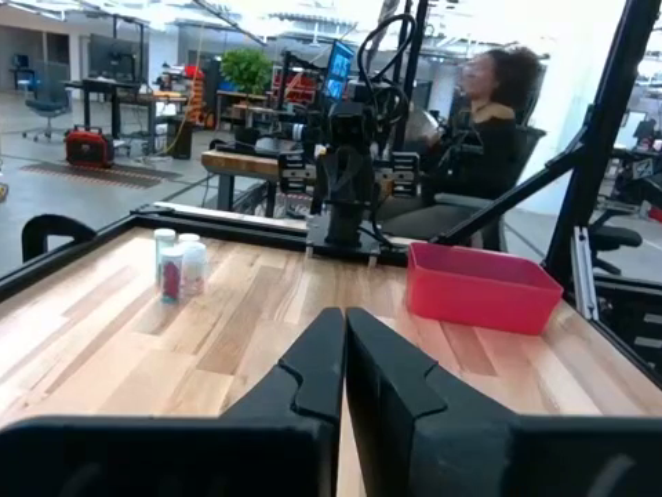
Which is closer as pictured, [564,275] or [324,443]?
[324,443]

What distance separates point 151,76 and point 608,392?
520.0 cm

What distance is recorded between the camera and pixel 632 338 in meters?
0.787

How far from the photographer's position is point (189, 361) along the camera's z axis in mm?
429

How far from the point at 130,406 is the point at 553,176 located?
0.683 metres

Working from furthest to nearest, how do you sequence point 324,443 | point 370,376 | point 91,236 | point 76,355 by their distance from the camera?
1. point 91,236
2. point 76,355
3. point 370,376
4. point 324,443

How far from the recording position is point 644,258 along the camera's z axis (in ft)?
13.288

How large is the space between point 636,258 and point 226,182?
3802mm

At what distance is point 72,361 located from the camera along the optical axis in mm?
397

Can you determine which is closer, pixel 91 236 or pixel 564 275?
pixel 91 236

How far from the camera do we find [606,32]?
4416 millimetres

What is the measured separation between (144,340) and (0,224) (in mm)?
3335

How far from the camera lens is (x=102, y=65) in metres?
4.444

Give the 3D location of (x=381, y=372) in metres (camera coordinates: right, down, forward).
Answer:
(0.008, 0.021, 0.074)

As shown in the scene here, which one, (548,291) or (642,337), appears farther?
(642,337)

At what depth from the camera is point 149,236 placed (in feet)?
2.456

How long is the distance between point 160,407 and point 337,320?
32.1 centimetres

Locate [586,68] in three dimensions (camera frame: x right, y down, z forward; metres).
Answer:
(2.538, -1.790, 4.545)

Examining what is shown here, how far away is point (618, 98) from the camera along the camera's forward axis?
68.5 cm

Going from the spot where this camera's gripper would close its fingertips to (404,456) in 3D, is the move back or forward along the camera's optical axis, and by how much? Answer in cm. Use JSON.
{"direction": "back", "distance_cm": 4.5}

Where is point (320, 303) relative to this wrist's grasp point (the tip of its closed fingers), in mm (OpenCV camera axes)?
(-19, 53, 489)

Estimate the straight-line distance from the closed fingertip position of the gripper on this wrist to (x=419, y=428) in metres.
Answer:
0.052

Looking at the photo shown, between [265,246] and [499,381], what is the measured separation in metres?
0.451

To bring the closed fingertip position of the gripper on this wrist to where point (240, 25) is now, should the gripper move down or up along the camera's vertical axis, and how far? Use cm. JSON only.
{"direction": "up", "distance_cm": 218.6}

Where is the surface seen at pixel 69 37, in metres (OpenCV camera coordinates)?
(-2.749, -2.211, 4.536)

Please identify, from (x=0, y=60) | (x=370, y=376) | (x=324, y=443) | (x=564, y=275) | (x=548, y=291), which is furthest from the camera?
(x=0, y=60)

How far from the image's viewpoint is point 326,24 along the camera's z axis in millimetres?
4290
